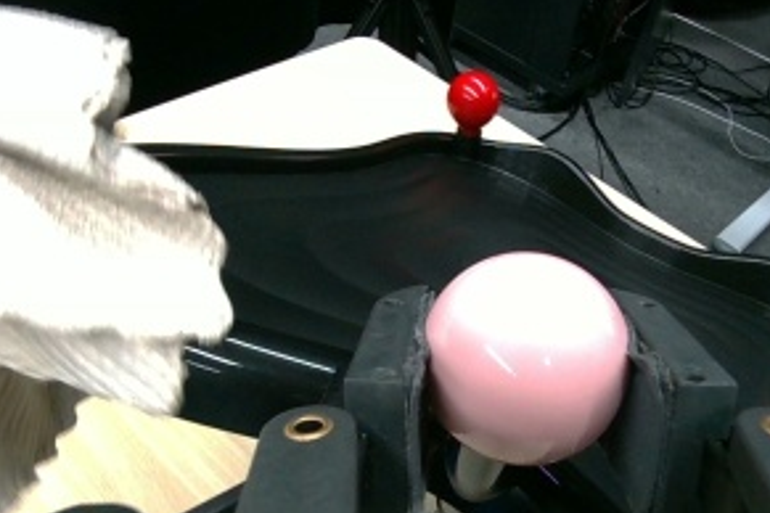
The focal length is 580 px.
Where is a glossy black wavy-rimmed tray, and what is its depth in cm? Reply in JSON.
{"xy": [342, 234], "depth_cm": 22.8}
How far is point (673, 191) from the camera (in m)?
1.553
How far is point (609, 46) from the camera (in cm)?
174.8
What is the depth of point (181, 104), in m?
0.517
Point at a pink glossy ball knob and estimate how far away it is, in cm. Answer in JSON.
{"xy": [527, 353], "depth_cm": 7.9}
